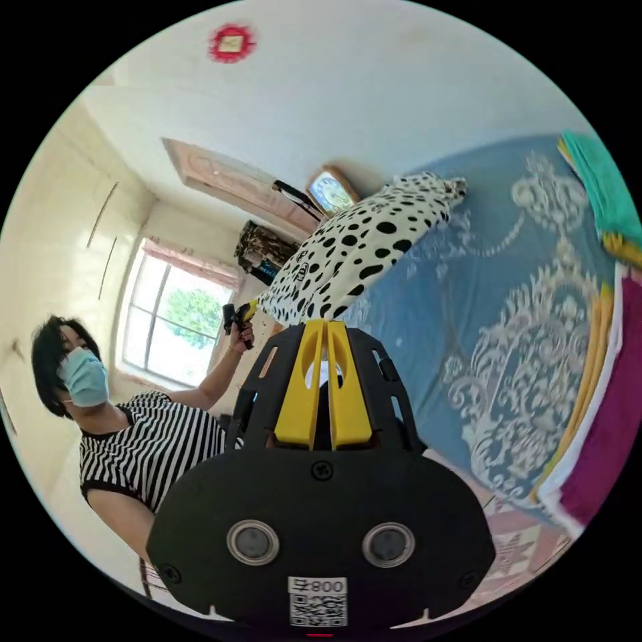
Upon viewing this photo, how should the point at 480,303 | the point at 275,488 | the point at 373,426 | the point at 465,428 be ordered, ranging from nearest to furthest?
the point at 275,488 → the point at 373,426 → the point at 465,428 → the point at 480,303

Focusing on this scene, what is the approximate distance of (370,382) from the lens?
0.253 feet

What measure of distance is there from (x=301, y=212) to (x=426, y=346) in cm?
209.4

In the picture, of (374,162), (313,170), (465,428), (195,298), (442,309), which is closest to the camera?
(465,428)

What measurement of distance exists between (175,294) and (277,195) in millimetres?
3048

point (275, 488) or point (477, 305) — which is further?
point (477, 305)

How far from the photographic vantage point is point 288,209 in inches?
79.07

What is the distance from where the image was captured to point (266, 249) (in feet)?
8.422

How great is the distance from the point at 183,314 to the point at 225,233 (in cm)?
188.8

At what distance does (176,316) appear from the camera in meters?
3.285

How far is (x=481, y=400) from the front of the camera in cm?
28.8

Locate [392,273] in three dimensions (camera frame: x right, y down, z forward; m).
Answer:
(0.274, -0.204, 0.688)

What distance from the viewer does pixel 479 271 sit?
0.384 meters

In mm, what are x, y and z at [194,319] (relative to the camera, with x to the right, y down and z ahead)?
(-2711, -115, 3446)

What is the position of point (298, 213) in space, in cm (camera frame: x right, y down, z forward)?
(-28.7, -134.8, 202.2)

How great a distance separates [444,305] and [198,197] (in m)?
3.396

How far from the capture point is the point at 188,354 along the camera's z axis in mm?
3535

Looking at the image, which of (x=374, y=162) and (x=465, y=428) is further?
(x=374, y=162)

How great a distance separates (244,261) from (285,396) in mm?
3077

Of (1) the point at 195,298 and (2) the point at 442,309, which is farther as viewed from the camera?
(1) the point at 195,298

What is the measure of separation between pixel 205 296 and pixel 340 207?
3323 millimetres

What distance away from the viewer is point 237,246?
266.5 cm

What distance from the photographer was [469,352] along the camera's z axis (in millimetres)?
353
